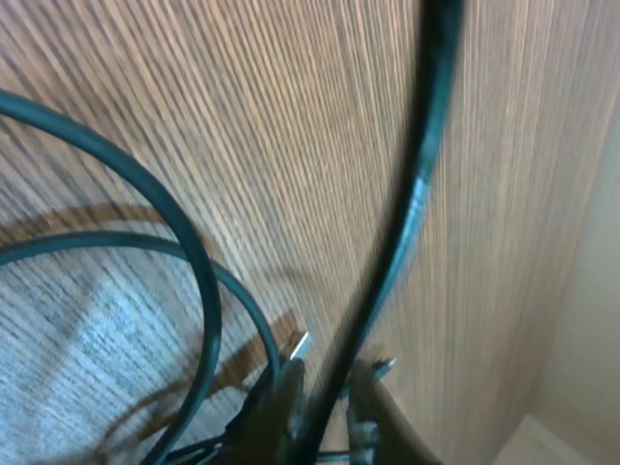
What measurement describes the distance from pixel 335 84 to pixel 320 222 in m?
0.053

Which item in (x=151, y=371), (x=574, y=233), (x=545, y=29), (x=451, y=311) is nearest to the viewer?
(x=151, y=371)

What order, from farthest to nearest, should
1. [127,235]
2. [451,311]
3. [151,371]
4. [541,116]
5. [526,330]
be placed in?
[526,330]
[451,311]
[541,116]
[151,371]
[127,235]

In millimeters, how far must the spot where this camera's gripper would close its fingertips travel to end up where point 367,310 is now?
127

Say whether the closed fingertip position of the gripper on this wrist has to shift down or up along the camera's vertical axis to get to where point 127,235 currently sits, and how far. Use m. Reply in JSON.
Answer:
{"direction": "up", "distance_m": 0.033}

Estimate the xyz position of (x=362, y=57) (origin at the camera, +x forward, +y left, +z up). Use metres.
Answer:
(0.146, -0.018, 0.061)

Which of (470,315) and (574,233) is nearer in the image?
(470,315)

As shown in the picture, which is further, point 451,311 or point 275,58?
point 451,311

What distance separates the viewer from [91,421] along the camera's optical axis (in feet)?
0.445

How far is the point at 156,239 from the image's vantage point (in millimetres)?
122

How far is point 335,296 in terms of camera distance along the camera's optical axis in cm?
19.4

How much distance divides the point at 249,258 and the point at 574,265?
1.562ft

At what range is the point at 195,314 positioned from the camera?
0.478ft

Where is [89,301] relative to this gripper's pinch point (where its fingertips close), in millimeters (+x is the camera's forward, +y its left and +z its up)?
(24, 65, 15)

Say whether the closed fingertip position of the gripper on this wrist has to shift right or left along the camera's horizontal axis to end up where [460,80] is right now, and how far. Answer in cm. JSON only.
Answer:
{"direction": "right", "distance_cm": 6.5}

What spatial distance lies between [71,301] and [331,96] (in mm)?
101

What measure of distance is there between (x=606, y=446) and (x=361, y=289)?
695mm

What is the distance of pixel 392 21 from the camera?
14.8 cm

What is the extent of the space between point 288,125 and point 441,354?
0.806ft

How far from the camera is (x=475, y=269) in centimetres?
29.1

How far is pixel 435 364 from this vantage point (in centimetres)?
31.7

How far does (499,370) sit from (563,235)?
0.164 meters

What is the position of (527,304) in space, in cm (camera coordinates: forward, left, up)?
(42.1, -22.6, -7.4)

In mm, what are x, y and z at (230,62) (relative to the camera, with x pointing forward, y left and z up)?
(117, 22, 47)

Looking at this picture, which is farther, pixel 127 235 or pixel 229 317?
pixel 229 317

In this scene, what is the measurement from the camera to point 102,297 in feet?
0.398

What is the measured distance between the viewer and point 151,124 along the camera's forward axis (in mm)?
110
